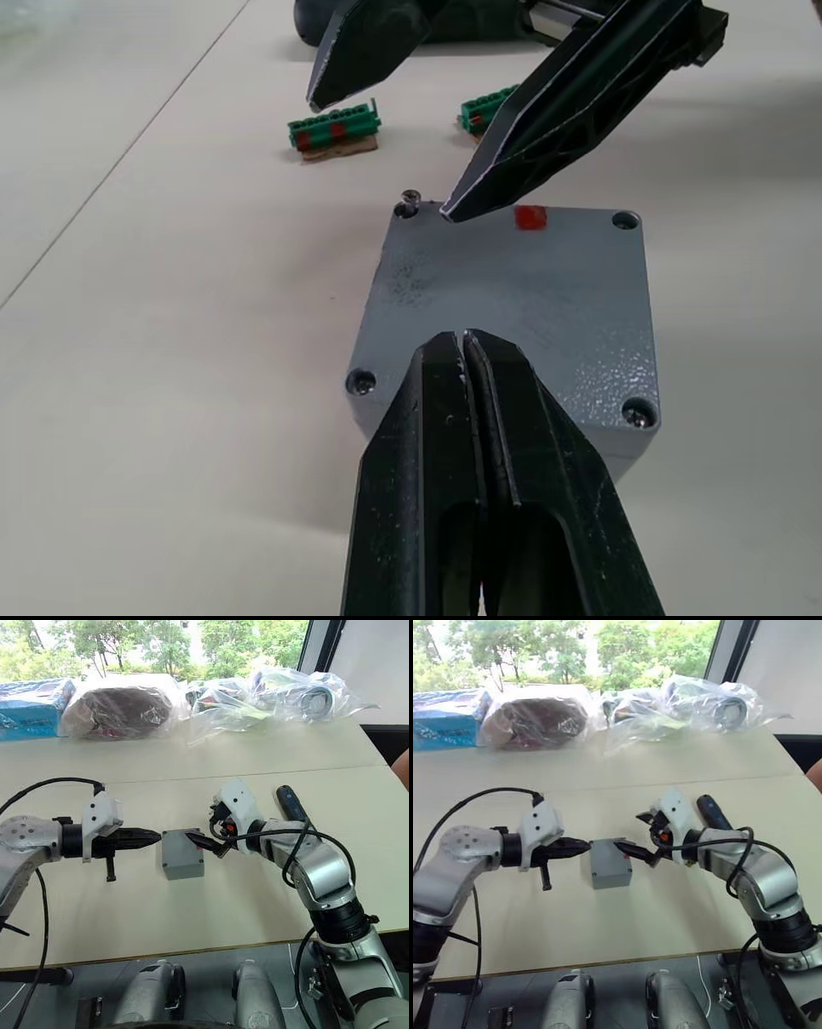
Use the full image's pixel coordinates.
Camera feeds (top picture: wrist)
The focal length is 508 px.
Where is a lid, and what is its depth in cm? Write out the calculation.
Pixel: (515, 300)
Endpoints: (365, 304), (655, 351)
Span in pixels = √((655 − 365)² + (351 − 304)²) = 294 px
Actual span ≈ 7.8 cm
Depth = focal length × actual span / span in pixels = 508 × 7.8 / 294 = 13.5 cm
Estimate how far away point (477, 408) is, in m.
0.074
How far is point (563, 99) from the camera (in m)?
0.124
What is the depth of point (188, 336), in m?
0.216
